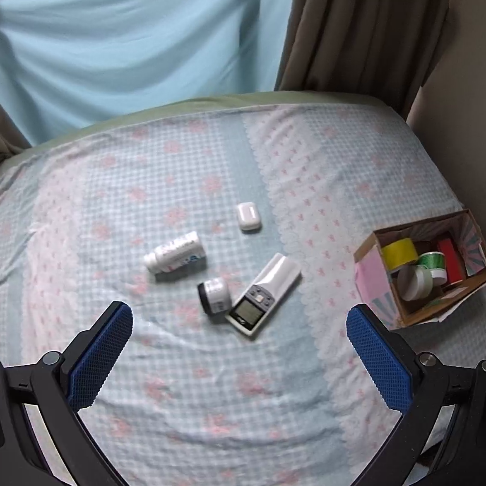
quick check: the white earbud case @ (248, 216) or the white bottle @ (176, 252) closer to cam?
The white bottle
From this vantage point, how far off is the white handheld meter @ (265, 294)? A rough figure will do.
17 inches
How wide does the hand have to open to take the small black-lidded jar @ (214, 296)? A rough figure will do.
2 inches
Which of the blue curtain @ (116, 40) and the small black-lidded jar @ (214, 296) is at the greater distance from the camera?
The blue curtain
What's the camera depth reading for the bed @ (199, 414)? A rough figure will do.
13 inches
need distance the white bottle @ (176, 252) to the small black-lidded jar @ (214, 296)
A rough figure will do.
4 inches
